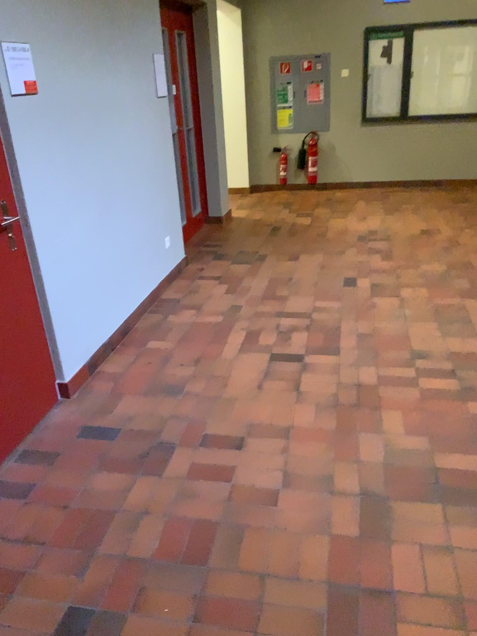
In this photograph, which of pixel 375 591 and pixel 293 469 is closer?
pixel 375 591

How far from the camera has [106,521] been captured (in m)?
1.99

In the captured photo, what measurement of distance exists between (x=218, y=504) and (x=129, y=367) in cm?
122

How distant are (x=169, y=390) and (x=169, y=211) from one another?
73.2 inches

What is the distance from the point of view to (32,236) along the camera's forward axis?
243 cm

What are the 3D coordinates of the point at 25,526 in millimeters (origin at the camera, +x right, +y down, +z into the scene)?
(-805, 817, 1998)

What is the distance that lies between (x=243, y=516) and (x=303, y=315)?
1.83m

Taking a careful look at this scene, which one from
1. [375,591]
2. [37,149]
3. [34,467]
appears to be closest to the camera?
[375,591]

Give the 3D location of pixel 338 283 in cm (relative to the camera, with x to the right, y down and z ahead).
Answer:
(78, -22, 409)

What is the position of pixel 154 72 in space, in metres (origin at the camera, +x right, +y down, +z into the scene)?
(-0.60, -1.73, 3.82)

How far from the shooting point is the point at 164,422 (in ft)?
8.36

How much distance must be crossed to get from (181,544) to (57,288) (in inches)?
56.0

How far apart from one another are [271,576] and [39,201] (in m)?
1.90

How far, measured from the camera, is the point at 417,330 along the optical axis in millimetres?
3266

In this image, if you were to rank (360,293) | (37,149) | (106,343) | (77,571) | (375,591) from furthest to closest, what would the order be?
(360,293)
(106,343)
(37,149)
(77,571)
(375,591)

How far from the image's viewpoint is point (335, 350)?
10.2ft

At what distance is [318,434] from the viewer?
239cm

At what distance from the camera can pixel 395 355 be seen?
9.85 feet

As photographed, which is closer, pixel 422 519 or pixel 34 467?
pixel 422 519

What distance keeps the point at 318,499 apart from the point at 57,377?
1.46 m

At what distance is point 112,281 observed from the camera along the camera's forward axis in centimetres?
328

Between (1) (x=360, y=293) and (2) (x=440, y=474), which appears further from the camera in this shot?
(1) (x=360, y=293)

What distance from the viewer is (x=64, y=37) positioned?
2.66 m
